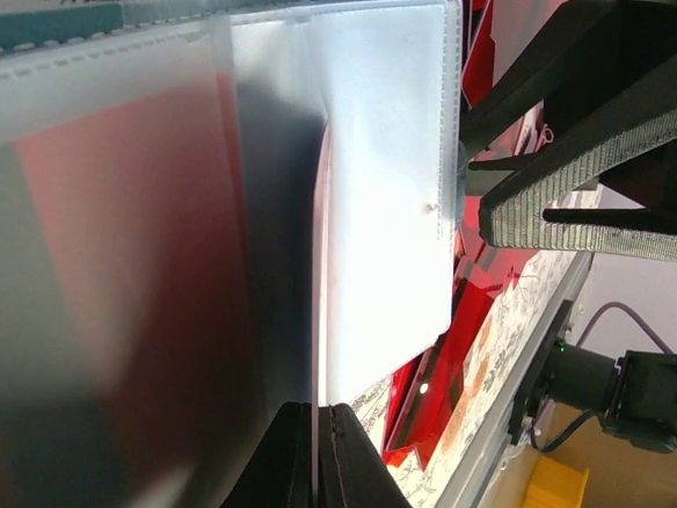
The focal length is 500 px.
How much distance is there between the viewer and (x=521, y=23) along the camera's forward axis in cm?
19.6

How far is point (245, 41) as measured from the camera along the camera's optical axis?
81 mm

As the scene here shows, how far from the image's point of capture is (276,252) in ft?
0.33

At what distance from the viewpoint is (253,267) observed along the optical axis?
0.10 meters

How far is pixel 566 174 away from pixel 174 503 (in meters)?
0.12

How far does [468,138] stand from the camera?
0.16 meters

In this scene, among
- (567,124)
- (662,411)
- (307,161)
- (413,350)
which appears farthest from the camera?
(662,411)

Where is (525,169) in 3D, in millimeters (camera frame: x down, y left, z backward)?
(-22, -49, -135)

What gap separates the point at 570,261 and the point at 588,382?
142 millimetres

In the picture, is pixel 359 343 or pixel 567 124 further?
pixel 567 124

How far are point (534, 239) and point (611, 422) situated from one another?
44.6 centimetres

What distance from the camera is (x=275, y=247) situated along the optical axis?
100mm

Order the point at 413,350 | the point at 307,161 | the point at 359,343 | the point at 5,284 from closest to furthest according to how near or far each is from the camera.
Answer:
the point at 5,284
the point at 307,161
the point at 359,343
the point at 413,350

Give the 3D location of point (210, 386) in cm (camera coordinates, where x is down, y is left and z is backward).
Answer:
(2.6, 2.5, -9.5)

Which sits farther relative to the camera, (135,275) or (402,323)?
(402,323)

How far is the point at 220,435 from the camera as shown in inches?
3.99

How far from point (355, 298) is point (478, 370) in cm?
22.2

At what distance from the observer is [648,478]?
0.83m

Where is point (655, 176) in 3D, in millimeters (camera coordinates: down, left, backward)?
(-25, -103, -168)

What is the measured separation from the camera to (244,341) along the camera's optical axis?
0.328 feet

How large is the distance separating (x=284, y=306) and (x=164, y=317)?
0.098 ft

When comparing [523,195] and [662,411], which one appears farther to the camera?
[662,411]

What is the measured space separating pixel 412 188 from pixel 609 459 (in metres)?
0.92
